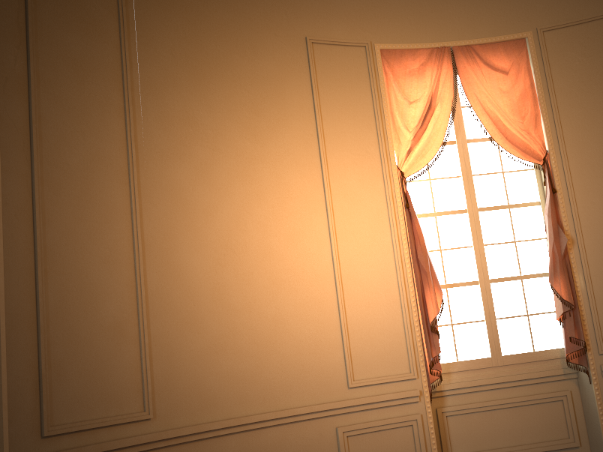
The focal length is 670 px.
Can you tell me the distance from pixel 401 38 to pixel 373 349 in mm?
2668

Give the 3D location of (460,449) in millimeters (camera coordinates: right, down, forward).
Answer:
(1269, 1784, 5186)

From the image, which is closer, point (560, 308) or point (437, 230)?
point (560, 308)

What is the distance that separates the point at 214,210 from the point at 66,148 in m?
1.09

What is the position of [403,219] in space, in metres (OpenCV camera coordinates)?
(0.83, -0.05, 5.32)

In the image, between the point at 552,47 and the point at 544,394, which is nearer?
the point at 544,394

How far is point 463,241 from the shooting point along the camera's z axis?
555 cm

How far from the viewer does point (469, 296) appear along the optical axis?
215 inches

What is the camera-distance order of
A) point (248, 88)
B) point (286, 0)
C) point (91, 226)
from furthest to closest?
1. point (286, 0)
2. point (248, 88)
3. point (91, 226)

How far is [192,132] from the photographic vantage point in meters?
4.72

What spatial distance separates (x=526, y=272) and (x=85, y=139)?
3591 millimetres

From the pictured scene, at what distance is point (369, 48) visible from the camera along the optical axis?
18.4 feet

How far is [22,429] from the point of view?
11.0ft

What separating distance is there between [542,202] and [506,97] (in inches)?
37.7

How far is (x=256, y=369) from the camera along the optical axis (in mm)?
4566

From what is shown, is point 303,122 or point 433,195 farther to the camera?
point 433,195

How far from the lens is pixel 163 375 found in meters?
4.12

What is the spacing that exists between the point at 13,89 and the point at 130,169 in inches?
32.2

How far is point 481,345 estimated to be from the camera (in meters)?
5.36

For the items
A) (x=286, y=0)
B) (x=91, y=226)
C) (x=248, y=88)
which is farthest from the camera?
(x=286, y=0)

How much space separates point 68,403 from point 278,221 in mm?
1974

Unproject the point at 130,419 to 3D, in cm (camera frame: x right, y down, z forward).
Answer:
(-97, 110, 386)

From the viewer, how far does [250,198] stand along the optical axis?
488 centimetres
